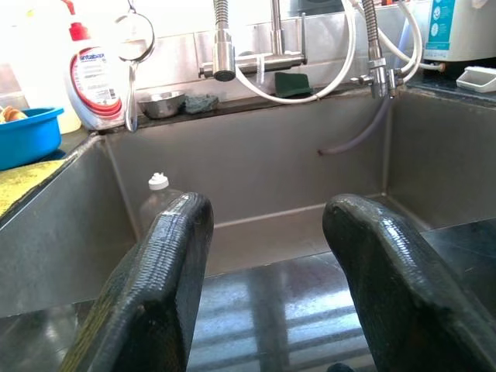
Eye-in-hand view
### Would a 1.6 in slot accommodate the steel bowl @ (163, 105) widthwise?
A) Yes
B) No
B) No

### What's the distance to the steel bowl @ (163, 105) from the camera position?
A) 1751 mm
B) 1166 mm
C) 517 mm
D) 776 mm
C) 517 mm

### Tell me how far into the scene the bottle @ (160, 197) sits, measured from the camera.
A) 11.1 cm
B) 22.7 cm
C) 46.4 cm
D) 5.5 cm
C) 46.4 cm

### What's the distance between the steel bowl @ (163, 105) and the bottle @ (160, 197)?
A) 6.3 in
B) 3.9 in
A) 6.3 in

